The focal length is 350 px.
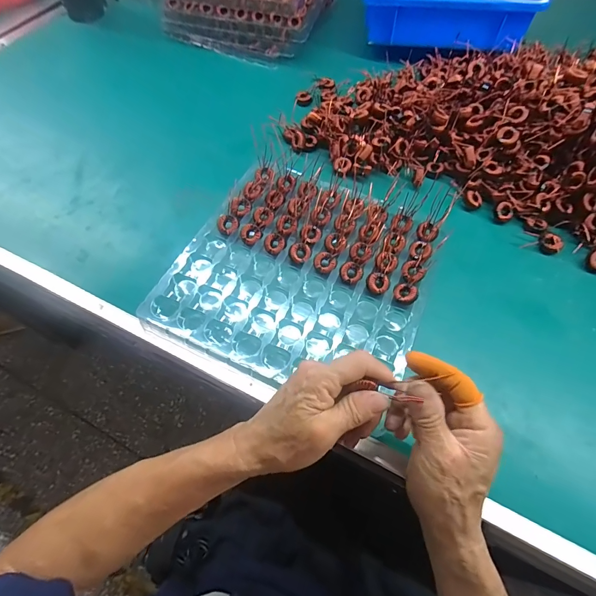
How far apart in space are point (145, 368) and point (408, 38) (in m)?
1.059

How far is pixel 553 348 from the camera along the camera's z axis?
39.6 centimetres

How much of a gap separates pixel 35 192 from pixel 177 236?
0.226m

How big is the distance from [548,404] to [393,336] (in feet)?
0.552

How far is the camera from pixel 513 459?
34.0cm

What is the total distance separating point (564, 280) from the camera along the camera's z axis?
44.3cm

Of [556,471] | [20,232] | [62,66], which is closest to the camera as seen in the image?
[556,471]

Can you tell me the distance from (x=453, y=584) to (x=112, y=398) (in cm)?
103.1

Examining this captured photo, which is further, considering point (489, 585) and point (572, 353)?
point (572, 353)

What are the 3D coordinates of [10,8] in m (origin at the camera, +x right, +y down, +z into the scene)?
(-0.633, -0.639, 0.772)

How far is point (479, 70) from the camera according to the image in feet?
1.756

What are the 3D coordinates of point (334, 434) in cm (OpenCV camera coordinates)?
(2.6, 9.7, 25.0)

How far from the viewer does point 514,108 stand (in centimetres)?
47.4

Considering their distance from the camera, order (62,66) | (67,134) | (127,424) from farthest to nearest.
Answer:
(127,424) → (62,66) → (67,134)

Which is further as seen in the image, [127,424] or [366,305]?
[127,424]

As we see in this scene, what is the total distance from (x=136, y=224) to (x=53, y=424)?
860 millimetres

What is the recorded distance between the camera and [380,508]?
0.415 m

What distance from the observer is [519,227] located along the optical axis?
0.482m

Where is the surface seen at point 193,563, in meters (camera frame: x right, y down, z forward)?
(-0.116, 0.296, 0.392)

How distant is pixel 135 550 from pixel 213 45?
841 millimetres

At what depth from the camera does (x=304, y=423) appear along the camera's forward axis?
0.822 feet

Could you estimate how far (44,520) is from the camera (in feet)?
0.914

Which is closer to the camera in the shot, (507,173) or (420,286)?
(420,286)
